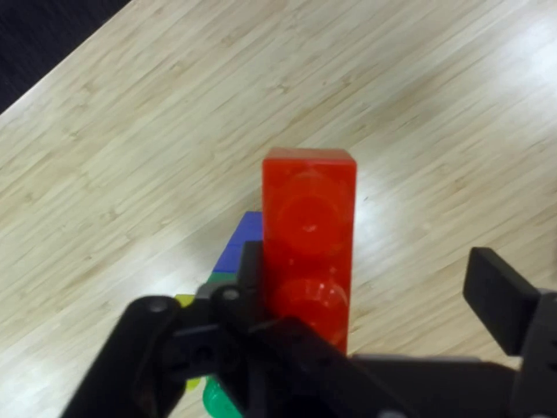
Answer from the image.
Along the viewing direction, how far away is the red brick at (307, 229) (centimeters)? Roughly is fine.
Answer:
14
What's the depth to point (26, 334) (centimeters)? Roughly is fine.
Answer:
36
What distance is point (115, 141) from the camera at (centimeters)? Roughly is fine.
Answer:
31
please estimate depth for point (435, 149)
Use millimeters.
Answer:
293
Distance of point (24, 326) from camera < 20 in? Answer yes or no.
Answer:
Yes
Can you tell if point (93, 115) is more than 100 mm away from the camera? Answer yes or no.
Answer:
Yes
